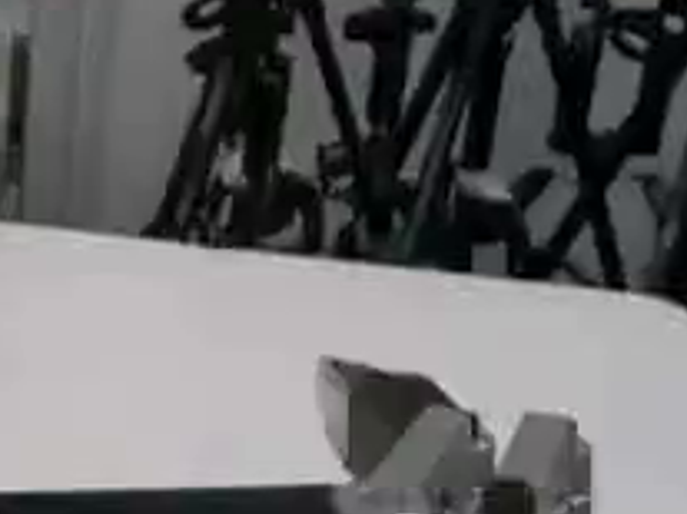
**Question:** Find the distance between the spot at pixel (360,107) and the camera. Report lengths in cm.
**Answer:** 143.9 cm

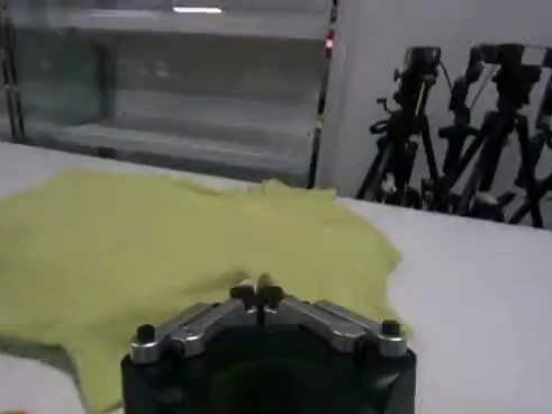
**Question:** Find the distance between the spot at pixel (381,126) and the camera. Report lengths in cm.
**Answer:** 129.2 cm

